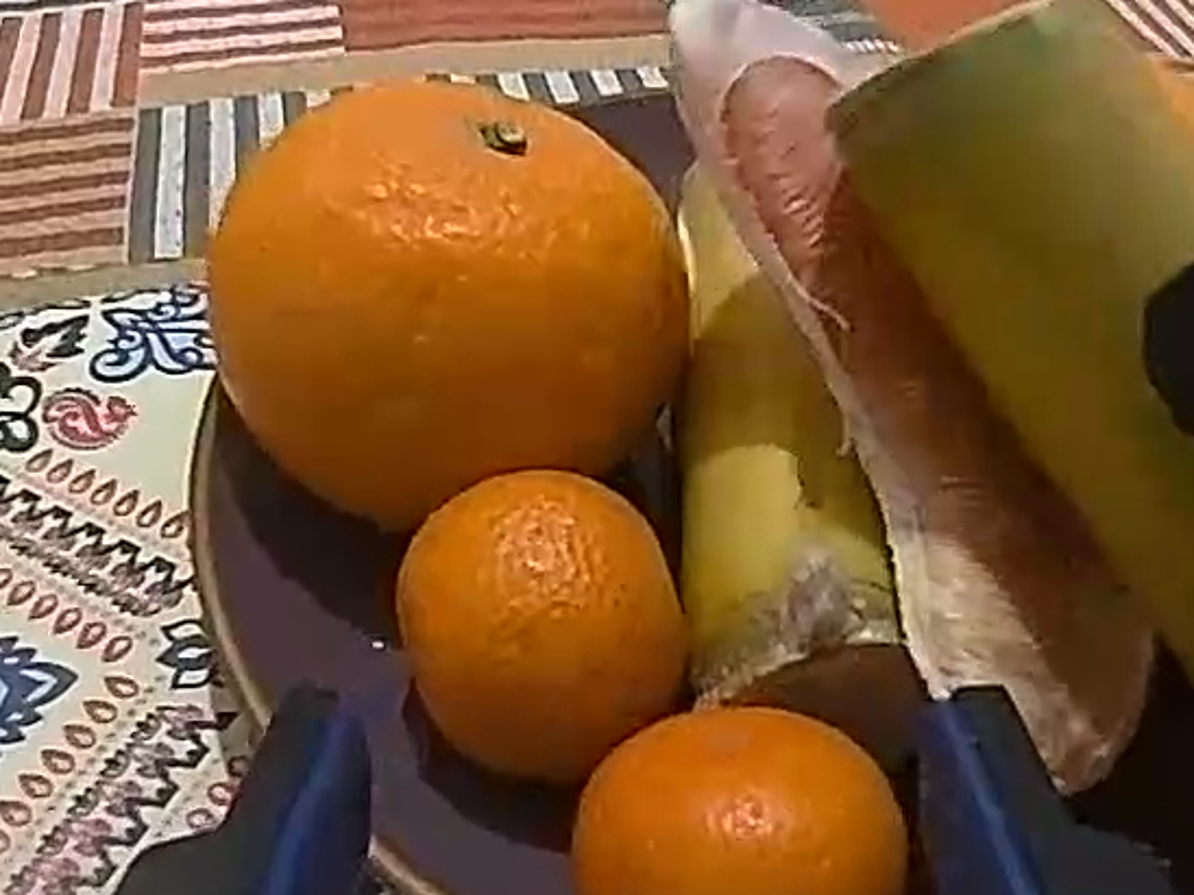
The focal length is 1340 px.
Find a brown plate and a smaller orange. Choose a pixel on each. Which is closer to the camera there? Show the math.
Brown plate: at (293, 573), depth ~ 17.6 cm
Smaller orange: at (534, 593), depth ~ 14.7 cm
Compare the depths: 14.7 < 17.6
Closer to the camera: smaller orange
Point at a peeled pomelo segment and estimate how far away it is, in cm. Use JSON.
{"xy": [1005, 593], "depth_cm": 14.6}
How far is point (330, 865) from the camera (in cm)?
10.3
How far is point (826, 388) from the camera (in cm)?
16.8
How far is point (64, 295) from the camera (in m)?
0.520
